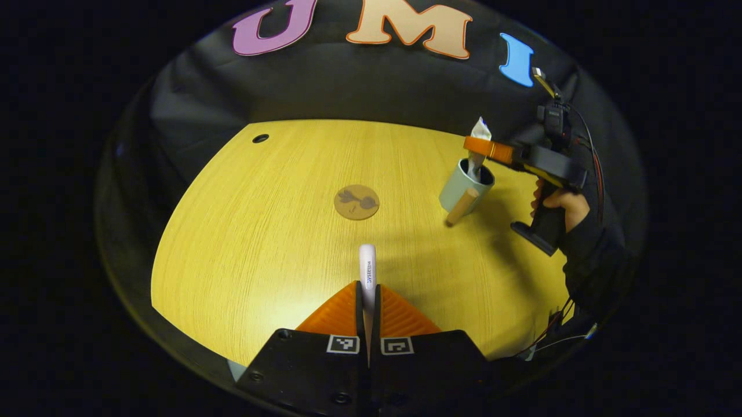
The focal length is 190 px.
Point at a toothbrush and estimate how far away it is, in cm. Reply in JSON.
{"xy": [367, 270], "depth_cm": 14.2}
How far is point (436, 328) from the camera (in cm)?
8.0
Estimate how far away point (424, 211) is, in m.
0.327
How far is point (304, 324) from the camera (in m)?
0.081
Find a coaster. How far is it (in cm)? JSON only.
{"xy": [356, 202], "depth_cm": 32.3}
